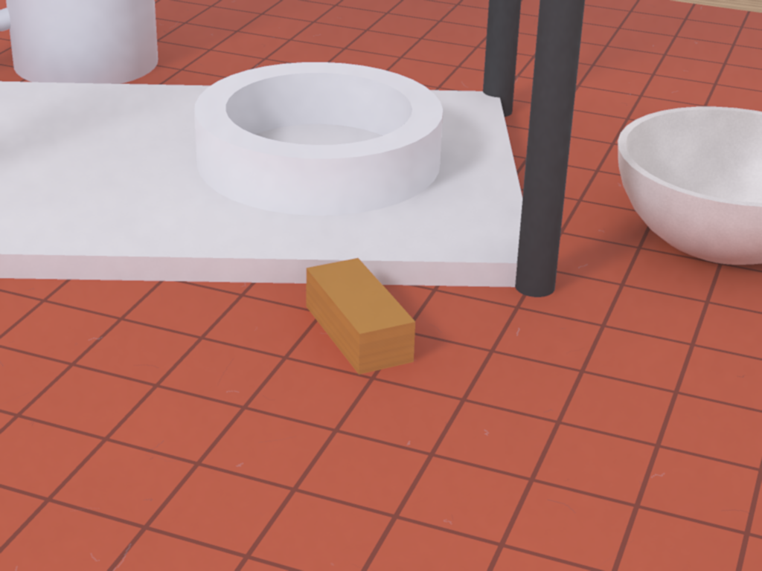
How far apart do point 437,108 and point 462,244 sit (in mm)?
77

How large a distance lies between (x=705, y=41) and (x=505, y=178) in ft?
0.773

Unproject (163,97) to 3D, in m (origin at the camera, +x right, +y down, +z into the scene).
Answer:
(-0.100, -0.086, 0.621)

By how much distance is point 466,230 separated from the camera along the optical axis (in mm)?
515

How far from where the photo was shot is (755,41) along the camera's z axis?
29.00 inches

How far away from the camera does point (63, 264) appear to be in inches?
19.36

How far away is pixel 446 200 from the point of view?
0.536 meters

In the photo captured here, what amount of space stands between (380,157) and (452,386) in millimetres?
114

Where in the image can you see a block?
(360,315)

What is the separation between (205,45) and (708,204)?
1.058 ft

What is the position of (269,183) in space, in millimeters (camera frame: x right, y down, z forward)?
(-43, -39, 518)

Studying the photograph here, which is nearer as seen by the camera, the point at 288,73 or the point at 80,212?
the point at 80,212

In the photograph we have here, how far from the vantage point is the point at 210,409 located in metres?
0.427

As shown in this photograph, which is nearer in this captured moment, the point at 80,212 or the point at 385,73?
the point at 80,212

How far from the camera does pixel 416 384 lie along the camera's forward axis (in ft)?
1.450

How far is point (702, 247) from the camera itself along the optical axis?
1.638ft

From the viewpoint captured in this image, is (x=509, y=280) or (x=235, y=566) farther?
(x=509, y=280)

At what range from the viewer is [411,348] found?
0.450 meters
